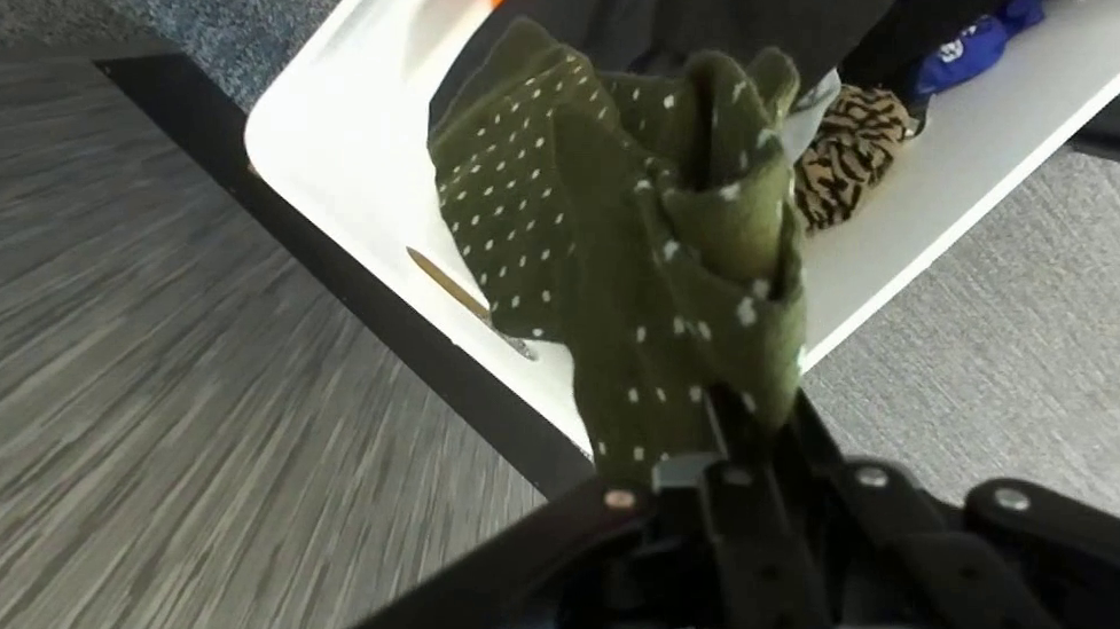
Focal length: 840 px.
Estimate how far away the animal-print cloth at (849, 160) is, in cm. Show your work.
True size ≈ 4.8 cm
Opposite edges: (813, 140), (881, 179)
Size in pixels = √((881 − 813)² + (179 − 140)²) = 78 px
Distance = focal length × true size ÷ size in pixels = 840 × 4.8 ÷ 78 = 51.7 cm
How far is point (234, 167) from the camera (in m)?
1.029
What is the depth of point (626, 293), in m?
0.168
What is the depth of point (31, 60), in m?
0.817
